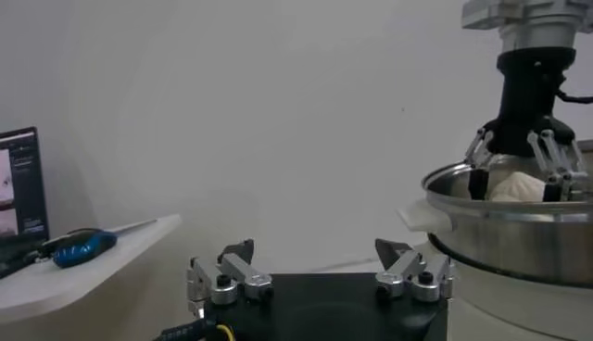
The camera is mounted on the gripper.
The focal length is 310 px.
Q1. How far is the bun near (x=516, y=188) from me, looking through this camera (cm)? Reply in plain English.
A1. In camera coordinates, the bun near (x=516, y=188) has a depth of 41.2 cm.

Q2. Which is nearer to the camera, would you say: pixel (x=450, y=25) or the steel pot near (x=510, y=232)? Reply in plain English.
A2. For pixel (x=450, y=25) versus the steel pot near (x=510, y=232), closer to the camera is the steel pot near (x=510, y=232).

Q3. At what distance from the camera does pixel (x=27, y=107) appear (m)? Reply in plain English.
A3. Along the camera's viewing axis, pixel (x=27, y=107) is 0.724 m out.

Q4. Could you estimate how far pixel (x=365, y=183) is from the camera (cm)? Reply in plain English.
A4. The estimated depth of pixel (x=365, y=183) from the camera is 69.2 cm.

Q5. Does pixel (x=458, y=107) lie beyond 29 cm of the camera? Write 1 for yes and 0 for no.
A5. 1

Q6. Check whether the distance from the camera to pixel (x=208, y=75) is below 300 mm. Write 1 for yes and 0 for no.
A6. 0

